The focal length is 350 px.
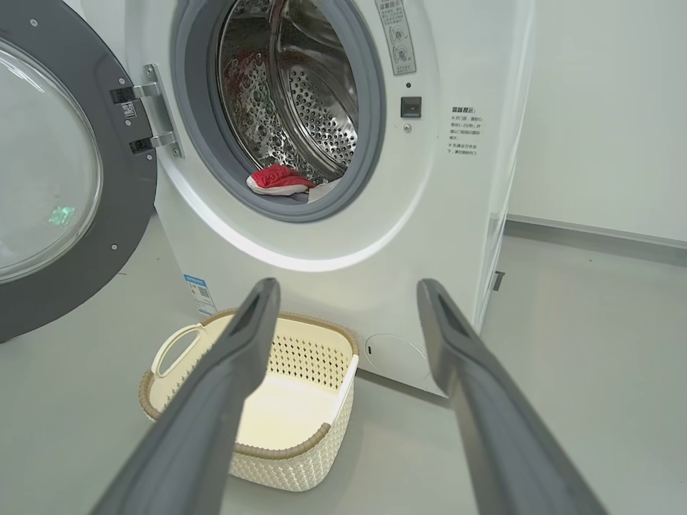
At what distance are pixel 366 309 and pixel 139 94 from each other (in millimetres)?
443

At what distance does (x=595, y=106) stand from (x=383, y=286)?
0.640 m

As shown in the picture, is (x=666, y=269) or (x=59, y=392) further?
(x=666, y=269)

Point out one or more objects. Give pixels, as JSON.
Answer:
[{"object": "drum", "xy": [305, 92]}]

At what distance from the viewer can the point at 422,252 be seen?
1.429 ft

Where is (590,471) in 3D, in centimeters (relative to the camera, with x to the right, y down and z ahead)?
(33.1, 28.8, 45.2)

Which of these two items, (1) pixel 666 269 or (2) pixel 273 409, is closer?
(2) pixel 273 409

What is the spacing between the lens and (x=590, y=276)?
0.834 metres

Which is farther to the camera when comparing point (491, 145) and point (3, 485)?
point (3, 485)

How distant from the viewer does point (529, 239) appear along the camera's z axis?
3.252ft

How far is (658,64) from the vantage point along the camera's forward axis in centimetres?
67.9

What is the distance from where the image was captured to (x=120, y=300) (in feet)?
2.922

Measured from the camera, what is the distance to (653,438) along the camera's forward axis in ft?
1.602

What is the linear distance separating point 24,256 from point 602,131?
1049 millimetres

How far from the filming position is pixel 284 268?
1.809ft

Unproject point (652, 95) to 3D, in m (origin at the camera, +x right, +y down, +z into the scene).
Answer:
(0.600, -0.316, 0.704)

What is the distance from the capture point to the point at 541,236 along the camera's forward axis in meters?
0.999

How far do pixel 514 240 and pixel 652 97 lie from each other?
1.349 feet
